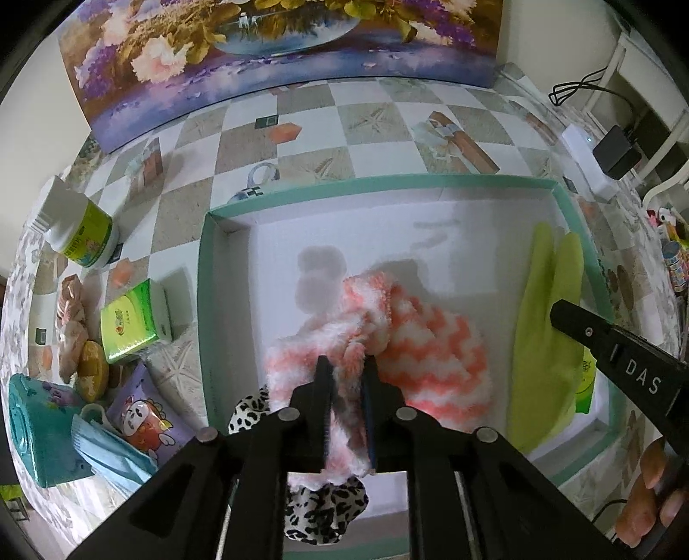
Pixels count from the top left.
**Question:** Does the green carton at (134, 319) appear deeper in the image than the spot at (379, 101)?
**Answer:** No.

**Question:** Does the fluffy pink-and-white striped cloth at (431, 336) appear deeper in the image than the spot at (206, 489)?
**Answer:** Yes.

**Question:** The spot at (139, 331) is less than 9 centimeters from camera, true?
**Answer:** No.

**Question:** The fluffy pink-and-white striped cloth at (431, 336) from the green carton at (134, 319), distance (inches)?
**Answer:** 8 inches.

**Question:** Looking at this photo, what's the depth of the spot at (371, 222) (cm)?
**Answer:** 18 centimeters.

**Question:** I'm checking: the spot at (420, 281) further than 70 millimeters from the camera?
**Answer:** Yes.

